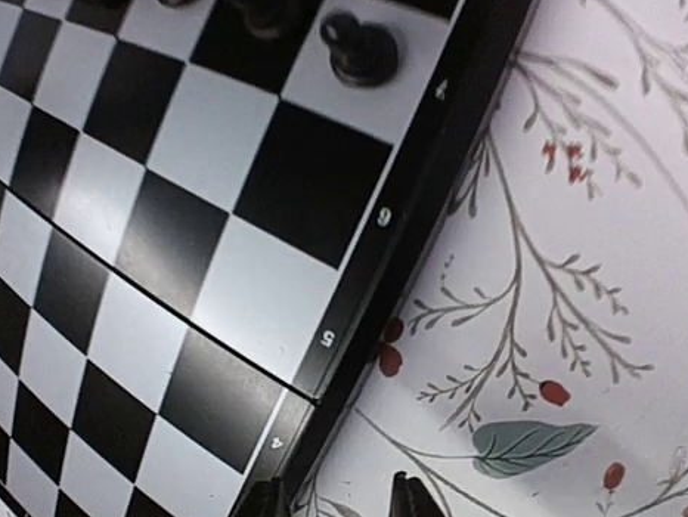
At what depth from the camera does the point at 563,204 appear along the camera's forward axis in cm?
11.4

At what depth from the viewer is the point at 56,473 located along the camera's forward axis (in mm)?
157

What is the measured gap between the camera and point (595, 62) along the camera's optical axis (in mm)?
109

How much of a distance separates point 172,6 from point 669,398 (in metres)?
0.17

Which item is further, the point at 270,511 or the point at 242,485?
the point at 242,485

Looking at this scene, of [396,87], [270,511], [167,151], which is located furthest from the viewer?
[167,151]

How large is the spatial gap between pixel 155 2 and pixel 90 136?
1.80 inches

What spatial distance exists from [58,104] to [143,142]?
4.4cm

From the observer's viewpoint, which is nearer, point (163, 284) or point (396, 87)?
point (396, 87)

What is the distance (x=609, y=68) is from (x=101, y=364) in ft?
0.55

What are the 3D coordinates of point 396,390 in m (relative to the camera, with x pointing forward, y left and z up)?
(0.131, -0.014, -0.035)

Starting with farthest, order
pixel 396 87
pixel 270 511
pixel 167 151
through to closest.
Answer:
pixel 167 151 → pixel 396 87 → pixel 270 511

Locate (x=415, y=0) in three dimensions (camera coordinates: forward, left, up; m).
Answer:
(0.106, -0.017, 0.060)

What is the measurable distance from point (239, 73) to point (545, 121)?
7.8 centimetres

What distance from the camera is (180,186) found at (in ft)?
0.42

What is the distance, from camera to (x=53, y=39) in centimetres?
14.4

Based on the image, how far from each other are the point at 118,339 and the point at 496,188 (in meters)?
0.12

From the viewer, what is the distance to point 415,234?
111 millimetres

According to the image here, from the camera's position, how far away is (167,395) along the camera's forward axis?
0.14 metres

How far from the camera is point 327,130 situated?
0.12m

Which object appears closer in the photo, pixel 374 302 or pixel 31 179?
pixel 374 302

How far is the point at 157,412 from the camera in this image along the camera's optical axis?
13.7cm

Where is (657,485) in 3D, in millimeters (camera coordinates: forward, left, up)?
(109, -85, -62)
